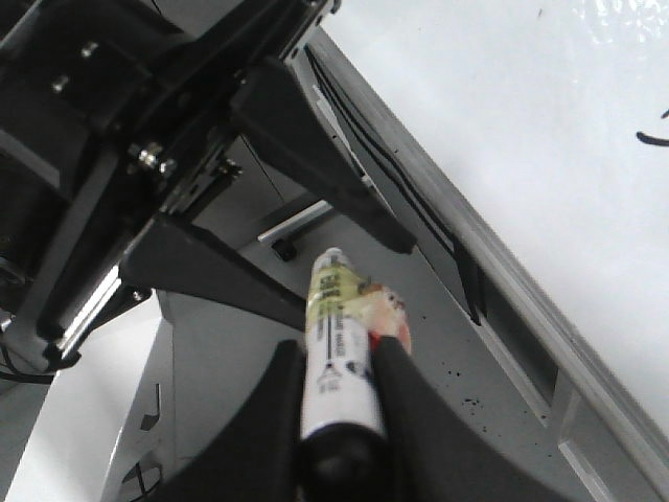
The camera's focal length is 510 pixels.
(1) Does point (18,275) or the marker seen at (337,345) sit farther from the camera? Tell me briefly.
Solution: Point (18,275), I'd say.
(2) At what distance from the camera does point (499,233) appear in centimeters? Round it. Tell me briefly.
Solution: Depth: 29 cm.
(3) Where along the depth axis is point (425,410), counting from the camera in centimeters? Round it. Tell me briefly.
Solution: Roughly 8 cm from the viewpoint.
(4) Camera distance of point (270,293) in centimeters? Round it. Tell me briefly.
Solution: Depth: 17 cm.
(5) So is point (19,209) further from the camera than 7.7 cm, would you say?
Solution: Yes.
(6) Estimate the camera's range to point (85,201). Measure in centimeters. Round it. Answer in a sentence.
Solution: That's 15 cm.
(7) what is distance of point (252,209) to the camera
Measure in centimeters. Round it. Answer in a sentence.
Solution: Its depth is about 131 cm.
(8) Measure how far the marker seen at (337,345) and point (85,201) are from each other. Measure in centimeters. Round it. Answer in a sentence.
Solution: They're about 9 cm apart.
